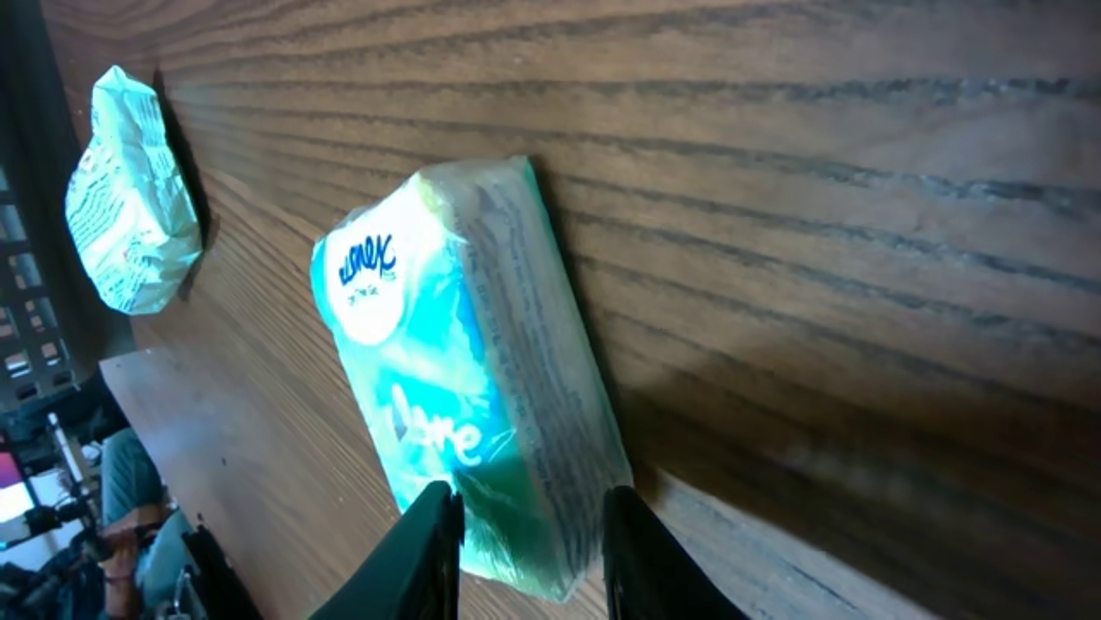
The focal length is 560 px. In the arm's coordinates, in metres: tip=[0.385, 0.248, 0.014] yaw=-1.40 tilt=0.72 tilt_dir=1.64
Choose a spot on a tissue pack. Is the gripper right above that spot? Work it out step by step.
Tissue pack: pixel (465, 390)
Where the gripper would land: (544, 512)
Gap right in the image: about -0.012 m
Gap up in the image: about 0.021 m
Image right, in the arm's axes = (cos(yaw), sin(yaw)) = (cos(-1.40), sin(-1.40)) = (0.170, -0.985)
Image up, in the arm's axes = (-sin(yaw), cos(yaw)) = (0.985, 0.170)
Move = gap right * image right + gap up * image up = -0.012 * (0.170, -0.985) + 0.021 * (0.985, 0.170) = (0.019, 0.015) m
Target = tip + move = (0.385, 0.248) + (0.019, 0.015) = (0.404, 0.263) m
Distance to move = sqrt(0.019^2 + 0.015^2) = 0.024 m
Lined up (within 0.02 m)? 0.024 >= 0.02, so no
